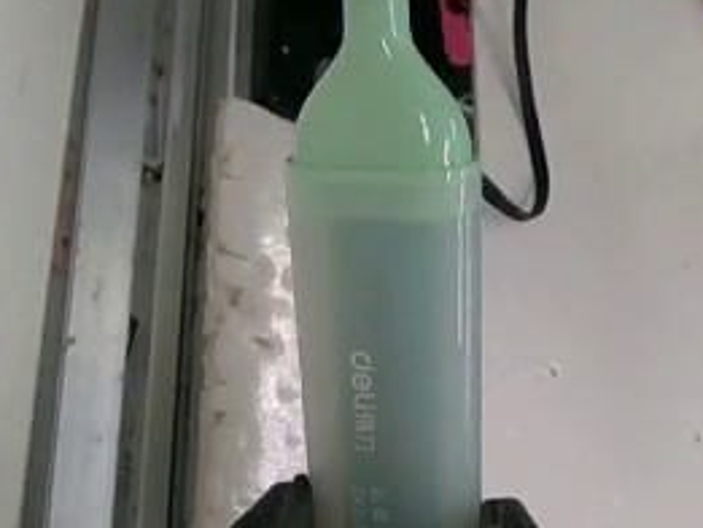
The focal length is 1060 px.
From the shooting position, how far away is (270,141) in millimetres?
385

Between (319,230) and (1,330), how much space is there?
198 millimetres

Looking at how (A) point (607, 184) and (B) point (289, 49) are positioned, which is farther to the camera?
(A) point (607, 184)

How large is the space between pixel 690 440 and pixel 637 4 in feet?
0.843

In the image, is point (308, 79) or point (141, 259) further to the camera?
point (308, 79)

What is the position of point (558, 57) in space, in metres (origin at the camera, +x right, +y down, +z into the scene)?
(0.105, -0.102, 0.537)

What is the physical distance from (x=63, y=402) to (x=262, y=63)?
0.476 feet

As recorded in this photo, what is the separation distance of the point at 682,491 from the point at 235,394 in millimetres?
256

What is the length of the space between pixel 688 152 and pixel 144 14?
0.337m

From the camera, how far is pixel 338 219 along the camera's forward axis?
12.4 cm

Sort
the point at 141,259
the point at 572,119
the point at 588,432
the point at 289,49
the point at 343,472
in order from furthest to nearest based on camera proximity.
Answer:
1. the point at 572,119
2. the point at 588,432
3. the point at 289,49
4. the point at 141,259
5. the point at 343,472

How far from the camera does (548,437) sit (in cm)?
43.6

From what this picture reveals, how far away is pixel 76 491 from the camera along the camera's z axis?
12.32 inches

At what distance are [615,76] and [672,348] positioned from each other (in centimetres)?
15.1

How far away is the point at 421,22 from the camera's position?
0.438 meters

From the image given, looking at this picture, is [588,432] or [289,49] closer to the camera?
[289,49]

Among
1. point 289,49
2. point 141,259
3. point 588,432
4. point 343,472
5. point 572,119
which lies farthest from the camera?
point 572,119

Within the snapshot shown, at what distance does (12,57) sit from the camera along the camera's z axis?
33.2 cm

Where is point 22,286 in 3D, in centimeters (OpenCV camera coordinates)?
(-9.3, 0.7, 30.8)

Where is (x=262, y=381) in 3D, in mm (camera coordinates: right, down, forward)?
(-29, 39, 347)

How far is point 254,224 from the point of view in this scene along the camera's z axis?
0.368 meters

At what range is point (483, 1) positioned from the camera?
510 mm

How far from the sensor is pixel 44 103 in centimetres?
33.3
